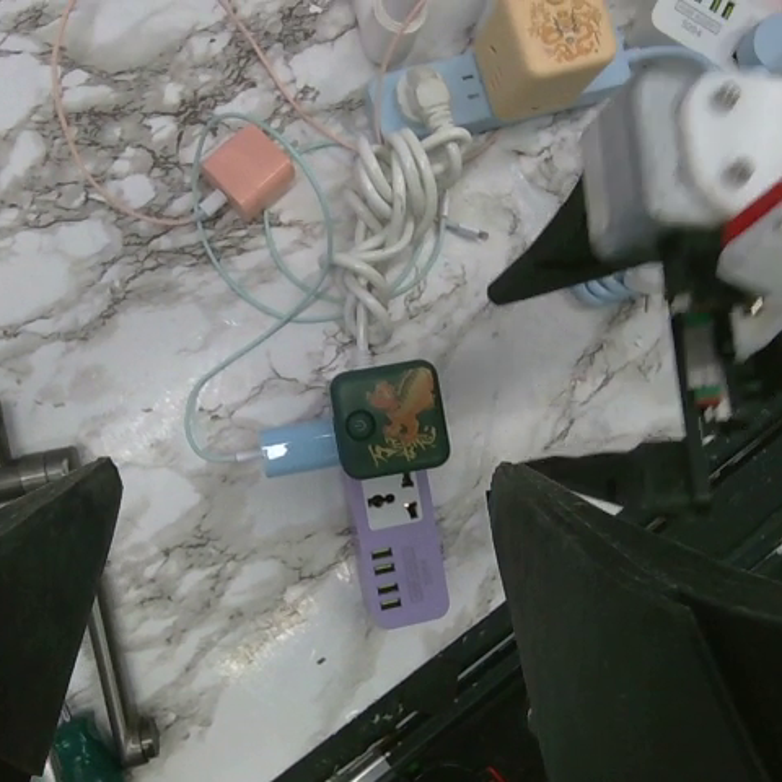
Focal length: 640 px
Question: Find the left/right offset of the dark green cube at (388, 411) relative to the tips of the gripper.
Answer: Right: 35 mm

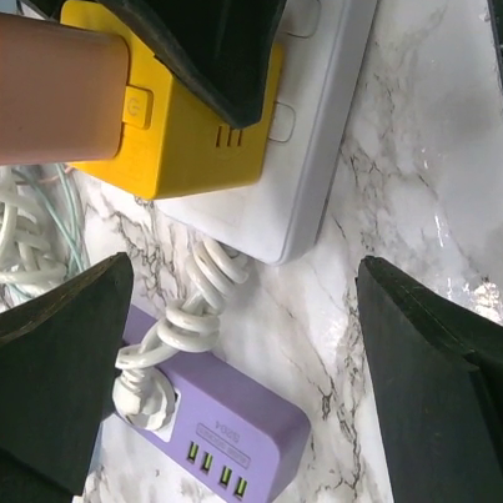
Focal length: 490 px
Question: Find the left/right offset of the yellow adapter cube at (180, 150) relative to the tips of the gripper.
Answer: Left: 22 mm

